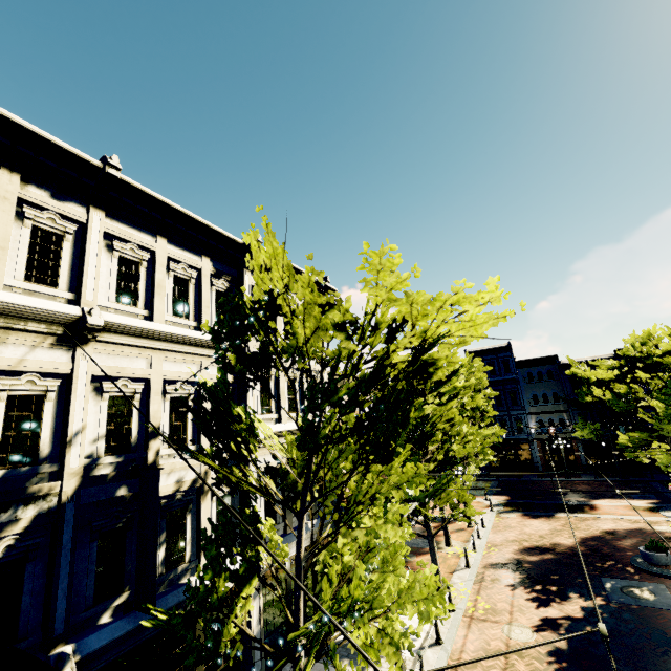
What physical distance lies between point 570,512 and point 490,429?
8041 millimetres

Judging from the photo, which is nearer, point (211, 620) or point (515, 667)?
point (211, 620)

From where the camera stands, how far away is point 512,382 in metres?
39.2

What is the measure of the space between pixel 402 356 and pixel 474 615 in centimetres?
1210

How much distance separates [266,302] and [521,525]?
2326cm

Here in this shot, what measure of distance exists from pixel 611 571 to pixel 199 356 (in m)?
19.6

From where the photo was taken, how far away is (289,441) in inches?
376

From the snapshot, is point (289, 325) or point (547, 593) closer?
point (289, 325)

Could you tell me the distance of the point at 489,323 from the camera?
6.62 metres

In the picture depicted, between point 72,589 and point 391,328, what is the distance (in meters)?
8.34

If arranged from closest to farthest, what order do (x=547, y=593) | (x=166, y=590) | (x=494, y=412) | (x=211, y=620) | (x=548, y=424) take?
(x=211, y=620)
(x=166, y=590)
(x=547, y=593)
(x=494, y=412)
(x=548, y=424)

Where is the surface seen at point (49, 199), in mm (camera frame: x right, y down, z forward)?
(-6566, -3121, 7711)

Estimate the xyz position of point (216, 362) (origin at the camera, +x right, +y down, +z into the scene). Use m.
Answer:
(-2.77, 0.62, 7.80)

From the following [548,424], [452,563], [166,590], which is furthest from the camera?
[548,424]

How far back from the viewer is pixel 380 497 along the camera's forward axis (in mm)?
7820

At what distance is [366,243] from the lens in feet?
17.1

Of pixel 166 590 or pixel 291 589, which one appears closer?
pixel 166 590

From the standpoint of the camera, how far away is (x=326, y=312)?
614 cm

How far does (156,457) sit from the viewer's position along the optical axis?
8.66 metres

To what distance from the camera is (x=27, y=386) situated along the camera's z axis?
22.3 feet

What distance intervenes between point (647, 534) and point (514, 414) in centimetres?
2061

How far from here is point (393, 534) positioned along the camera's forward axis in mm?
7250

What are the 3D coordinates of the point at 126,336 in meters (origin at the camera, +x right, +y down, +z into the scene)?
(-5.32, 0.01, 8.54)
